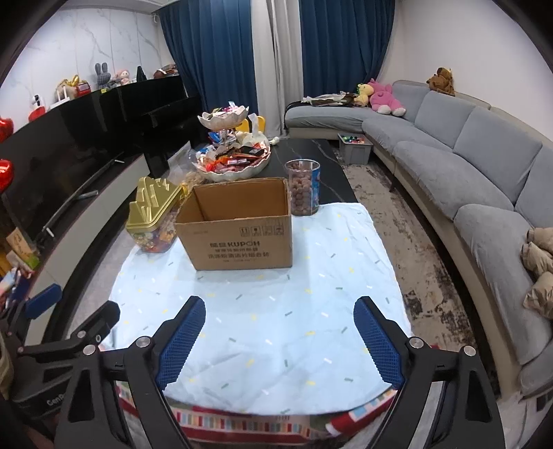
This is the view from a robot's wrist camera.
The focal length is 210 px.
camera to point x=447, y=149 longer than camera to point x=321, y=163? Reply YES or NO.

YES

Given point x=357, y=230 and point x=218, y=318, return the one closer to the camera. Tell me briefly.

Should be point x=218, y=318.

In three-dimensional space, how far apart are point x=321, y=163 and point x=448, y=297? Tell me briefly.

Straight line: 87.7 cm.

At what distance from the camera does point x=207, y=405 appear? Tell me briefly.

Its depth is about 26.2 cm.

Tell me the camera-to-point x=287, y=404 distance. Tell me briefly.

The camera is 26.4 cm from point x=287, y=404.

